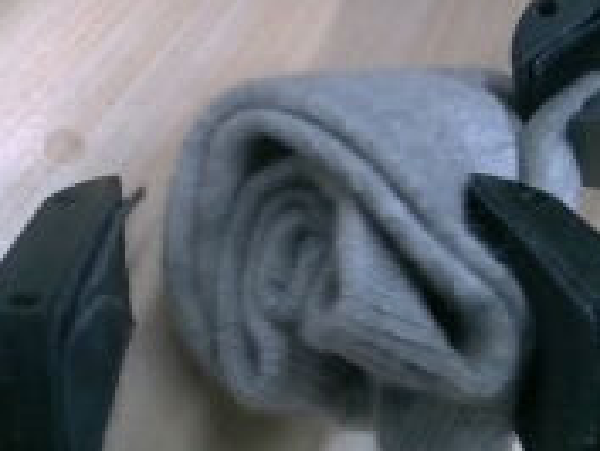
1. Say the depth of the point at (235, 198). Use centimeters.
9.2 cm
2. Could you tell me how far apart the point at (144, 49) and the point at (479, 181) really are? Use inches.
2.6 in
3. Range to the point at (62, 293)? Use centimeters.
6.3 cm
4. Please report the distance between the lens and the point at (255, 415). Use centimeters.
11.0 cm
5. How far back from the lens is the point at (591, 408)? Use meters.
0.068 m
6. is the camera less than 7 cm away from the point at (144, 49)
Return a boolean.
False
